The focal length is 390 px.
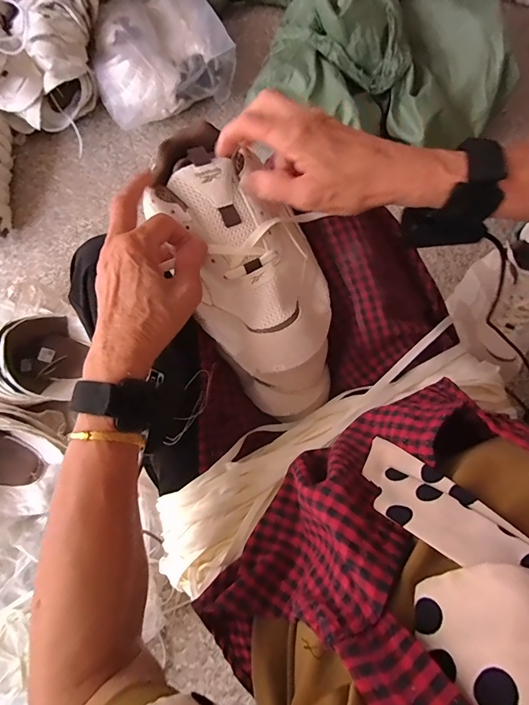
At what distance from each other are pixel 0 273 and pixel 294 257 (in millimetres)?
853

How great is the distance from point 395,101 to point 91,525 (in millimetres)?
1066

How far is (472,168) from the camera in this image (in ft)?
0.914

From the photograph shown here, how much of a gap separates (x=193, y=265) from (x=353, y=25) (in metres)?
0.829

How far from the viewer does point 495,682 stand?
0.143 m

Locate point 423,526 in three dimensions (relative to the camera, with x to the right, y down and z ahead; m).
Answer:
(0.089, 0.097, 0.215)

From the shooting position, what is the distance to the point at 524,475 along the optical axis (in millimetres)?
228

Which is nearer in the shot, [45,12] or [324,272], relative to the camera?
[324,272]

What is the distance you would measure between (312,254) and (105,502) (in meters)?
0.275

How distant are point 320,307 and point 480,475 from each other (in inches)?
7.43

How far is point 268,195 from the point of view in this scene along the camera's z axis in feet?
1.039

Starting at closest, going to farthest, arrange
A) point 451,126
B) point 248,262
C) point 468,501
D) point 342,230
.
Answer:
1. point 468,501
2. point 248,262
3. point 342,230
4. point 451,126

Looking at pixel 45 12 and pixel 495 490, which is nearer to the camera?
pixel 495 490

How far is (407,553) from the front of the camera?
21.4 cm

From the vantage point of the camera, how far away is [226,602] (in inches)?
10.48

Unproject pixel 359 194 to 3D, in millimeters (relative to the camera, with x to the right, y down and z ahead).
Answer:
(73, -121, 295)

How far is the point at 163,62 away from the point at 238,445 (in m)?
1.004

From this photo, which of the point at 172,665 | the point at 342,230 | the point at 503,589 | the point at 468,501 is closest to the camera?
the point at 503,589

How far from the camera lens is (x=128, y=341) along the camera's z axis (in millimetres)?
276

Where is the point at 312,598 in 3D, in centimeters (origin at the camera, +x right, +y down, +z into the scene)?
(2.9, 14.6, 22.8)

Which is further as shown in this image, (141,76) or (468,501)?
(141,76)

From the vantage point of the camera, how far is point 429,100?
2.900 ft

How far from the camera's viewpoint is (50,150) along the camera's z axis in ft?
3.429
